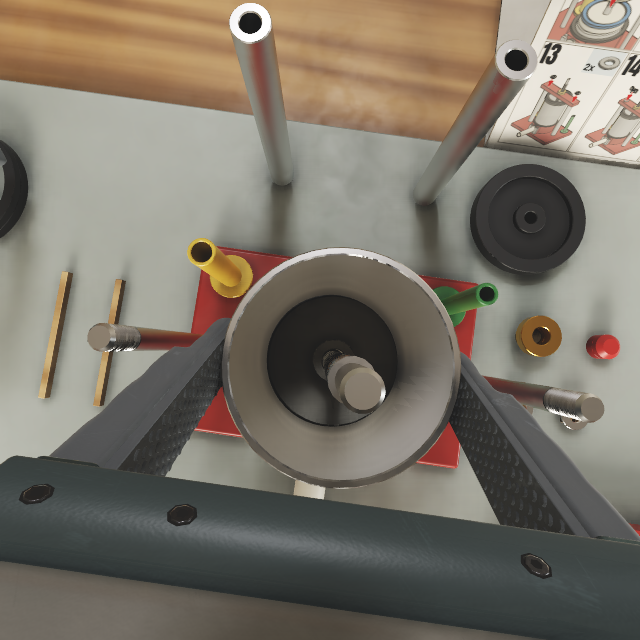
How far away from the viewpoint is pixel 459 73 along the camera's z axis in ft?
1.342

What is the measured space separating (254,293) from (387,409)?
0.133 m

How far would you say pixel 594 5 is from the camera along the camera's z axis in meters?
0.298

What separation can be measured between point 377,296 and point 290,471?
0.122 meters

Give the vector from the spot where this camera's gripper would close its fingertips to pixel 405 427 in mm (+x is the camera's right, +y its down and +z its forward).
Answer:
(34, 36, -1)

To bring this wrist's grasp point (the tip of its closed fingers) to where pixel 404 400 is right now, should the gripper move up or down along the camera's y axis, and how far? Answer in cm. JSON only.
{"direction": "down", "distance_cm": 2.9}

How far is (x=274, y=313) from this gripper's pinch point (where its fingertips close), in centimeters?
6.8

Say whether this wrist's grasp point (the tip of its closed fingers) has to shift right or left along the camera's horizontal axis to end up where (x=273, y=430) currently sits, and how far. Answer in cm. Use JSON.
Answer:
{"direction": "left", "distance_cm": 3.3}

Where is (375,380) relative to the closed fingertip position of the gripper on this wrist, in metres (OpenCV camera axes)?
(0.003, -0.005, -0.119)

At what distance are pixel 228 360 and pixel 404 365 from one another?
136 mm

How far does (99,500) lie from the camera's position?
68 mm

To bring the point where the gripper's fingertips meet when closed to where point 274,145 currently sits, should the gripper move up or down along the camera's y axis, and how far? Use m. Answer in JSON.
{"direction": "up", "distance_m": 0.151}

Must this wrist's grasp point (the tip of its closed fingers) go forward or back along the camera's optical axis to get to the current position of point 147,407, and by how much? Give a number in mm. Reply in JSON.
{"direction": "back", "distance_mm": 92}

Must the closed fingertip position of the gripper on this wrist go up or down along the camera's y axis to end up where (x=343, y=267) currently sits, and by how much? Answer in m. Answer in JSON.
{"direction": "up", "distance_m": 0.045}

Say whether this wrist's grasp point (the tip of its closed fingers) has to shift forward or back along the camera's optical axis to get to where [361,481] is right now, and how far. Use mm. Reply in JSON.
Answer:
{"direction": "back", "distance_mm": 38}

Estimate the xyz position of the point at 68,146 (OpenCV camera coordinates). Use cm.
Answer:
(-24.0, -16.6, 39.1)

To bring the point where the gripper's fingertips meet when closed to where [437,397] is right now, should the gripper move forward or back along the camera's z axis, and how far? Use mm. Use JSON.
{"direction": "back", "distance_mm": 20}

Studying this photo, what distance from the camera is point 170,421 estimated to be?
0.120m

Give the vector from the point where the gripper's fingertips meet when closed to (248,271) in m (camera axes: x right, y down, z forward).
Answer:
(-0.072, -0.061, 0.153)

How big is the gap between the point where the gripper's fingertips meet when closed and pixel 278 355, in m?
0.087
